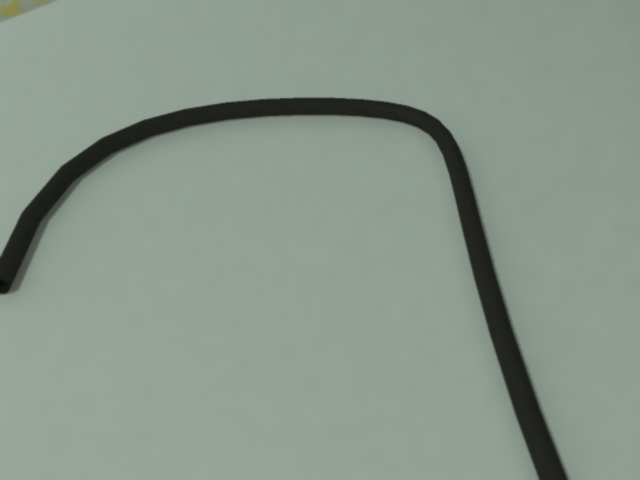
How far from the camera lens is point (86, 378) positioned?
241 mm

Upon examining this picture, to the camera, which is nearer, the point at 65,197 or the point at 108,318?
the point at 108,318

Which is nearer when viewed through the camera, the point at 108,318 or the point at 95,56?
the point at 108,318

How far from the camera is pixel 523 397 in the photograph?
0.762ft

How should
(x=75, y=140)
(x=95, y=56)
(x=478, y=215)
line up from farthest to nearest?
(x=95, y=56) > (x=75, y=140) > (x=478, y=215)

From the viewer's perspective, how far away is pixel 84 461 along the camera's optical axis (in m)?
0.222

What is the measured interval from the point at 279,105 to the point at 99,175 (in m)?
0.071

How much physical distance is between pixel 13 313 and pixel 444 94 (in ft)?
0.596

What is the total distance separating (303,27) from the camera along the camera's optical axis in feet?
1.279

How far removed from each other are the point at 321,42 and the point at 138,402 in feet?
0.646

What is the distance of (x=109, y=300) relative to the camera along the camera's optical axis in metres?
0.263

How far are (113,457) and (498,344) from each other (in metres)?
0.105

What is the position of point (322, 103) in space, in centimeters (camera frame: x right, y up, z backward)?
(0.1, 5.0, -33.5)

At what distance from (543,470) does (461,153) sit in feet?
0.425

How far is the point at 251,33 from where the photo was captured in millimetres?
385

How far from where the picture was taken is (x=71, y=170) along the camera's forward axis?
11.83 inches

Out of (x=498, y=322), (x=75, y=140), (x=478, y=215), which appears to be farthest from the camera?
(x=75, y=140)

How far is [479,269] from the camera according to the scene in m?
0.269

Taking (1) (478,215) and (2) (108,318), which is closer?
(2) (108,318)

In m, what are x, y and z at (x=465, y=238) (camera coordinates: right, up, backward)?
(0.045, 0.000, -0.282)

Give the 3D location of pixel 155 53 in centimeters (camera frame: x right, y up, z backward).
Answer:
(-6.7, 7.6, -37.0)

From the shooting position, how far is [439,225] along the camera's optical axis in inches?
11.52

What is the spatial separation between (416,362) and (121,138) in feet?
0.442
